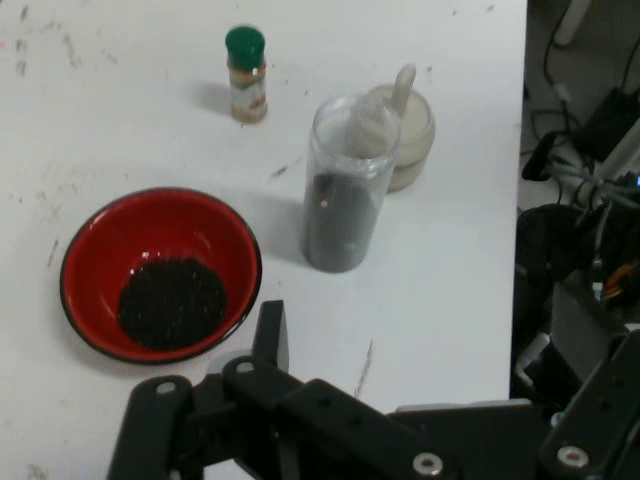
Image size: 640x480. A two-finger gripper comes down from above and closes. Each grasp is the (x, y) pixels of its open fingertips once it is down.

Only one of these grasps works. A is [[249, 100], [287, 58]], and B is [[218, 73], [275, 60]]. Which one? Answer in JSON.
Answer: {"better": "B", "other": "slips"}

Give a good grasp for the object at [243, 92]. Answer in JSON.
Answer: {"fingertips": [[216, 64], [276, 64]]}

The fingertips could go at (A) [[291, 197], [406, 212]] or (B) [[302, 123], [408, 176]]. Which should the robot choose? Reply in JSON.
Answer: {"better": "B", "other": "slips"}

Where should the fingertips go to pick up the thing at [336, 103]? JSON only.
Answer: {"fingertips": [[296, 140], [410, 163]]}

